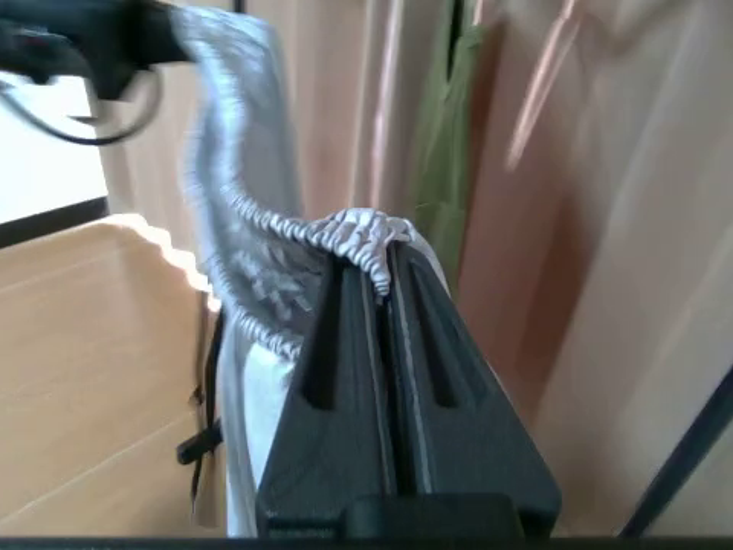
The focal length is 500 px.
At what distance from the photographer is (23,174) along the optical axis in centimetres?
172.7

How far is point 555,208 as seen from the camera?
677mm

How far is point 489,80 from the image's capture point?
0.654m

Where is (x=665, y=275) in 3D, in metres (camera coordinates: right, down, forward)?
(0.367, 0.001, 0.623)

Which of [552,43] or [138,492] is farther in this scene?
[138,492]

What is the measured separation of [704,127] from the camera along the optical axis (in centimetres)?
53.6

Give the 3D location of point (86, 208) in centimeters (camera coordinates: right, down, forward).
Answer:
(-113.3, -26.8, 192.0)

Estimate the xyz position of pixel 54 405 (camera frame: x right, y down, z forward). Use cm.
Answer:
(-78.7, 32.9, 118.6)

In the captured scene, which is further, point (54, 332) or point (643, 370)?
point (54, 332)

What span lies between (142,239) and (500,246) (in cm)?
127.6

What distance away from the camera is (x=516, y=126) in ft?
2.159

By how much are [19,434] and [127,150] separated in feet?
2.653

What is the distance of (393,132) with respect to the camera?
0.775 m

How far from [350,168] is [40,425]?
3.225 ft

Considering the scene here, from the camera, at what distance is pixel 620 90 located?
0.568 meters

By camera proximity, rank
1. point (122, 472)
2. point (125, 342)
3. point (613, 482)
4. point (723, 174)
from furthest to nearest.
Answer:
point (125, 342) → point (122, 472) → point (613, 482) → point (723, 174)

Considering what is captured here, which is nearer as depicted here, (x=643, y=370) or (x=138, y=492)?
(x=643, y=370)

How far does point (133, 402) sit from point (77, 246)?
2.745 ft

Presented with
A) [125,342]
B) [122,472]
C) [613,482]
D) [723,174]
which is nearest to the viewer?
[723,174]

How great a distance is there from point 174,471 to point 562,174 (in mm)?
971

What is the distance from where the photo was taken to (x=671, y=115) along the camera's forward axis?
55.1 cm

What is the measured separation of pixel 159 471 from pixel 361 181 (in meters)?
0.770

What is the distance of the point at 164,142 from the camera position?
4.031 ft
